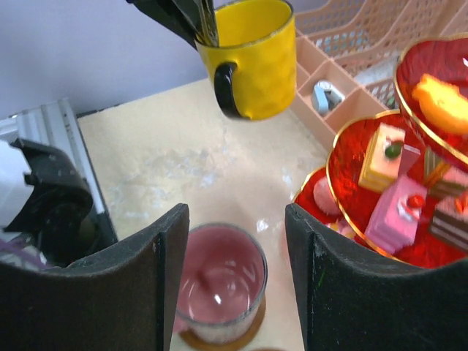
Lateral offset direction of the pink mug at column 224, row 272 relative to the TCP: left or right?
A: right
B: left
-> B
What is the forward (approach-axis) distance from the jaw tips to the yellow mug at column 251, row 69?
A: 22 centimetres
B: 36 centimetres
C: 14 centimetres
-> C
If the gripper moves 3 centimetres in the direction it points, is it still short of the pink mug at column 224, row 272, or not?
A: Yes
B: No
-> A
Which side would I find the yellow mug at column 251, row 69 on relative to my fingers, left or right?
A: left
B: right
-> B
How long is a straight line from the fingertips to the brown coaster at column 192, row 340?
A: 34 centimetres
B: 23 centimetres
C: 51 centimetres
D: 76 centimetres
-> B
